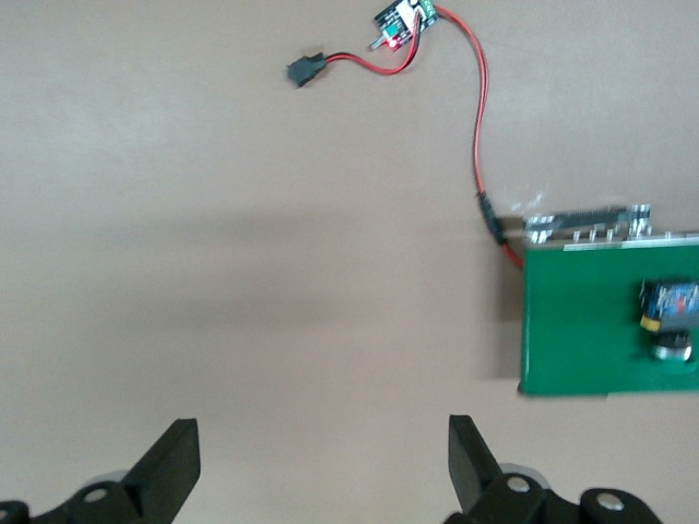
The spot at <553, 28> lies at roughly 15.2 inches from the camera.
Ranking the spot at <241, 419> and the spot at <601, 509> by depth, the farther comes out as the spot at <241, 419>.
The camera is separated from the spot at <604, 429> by 19.5 inches.
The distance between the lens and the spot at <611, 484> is 20.2 inches.
